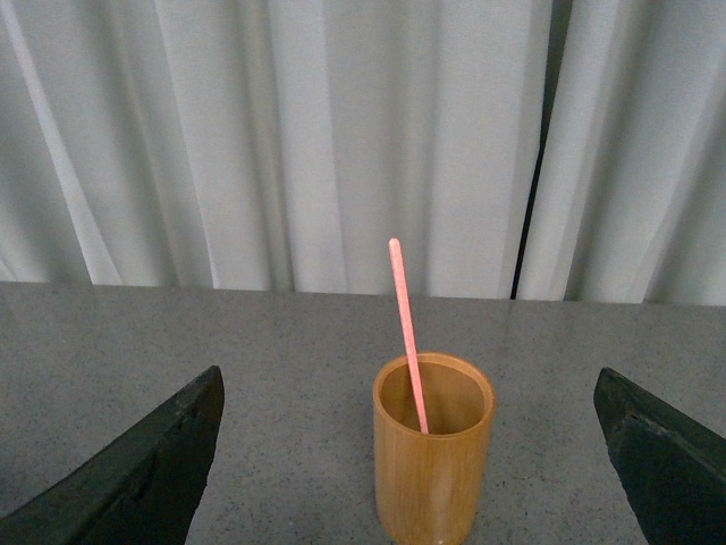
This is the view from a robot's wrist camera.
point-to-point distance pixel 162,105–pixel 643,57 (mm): 582
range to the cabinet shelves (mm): not in this picture
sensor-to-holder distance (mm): 277
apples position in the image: no apples in this image
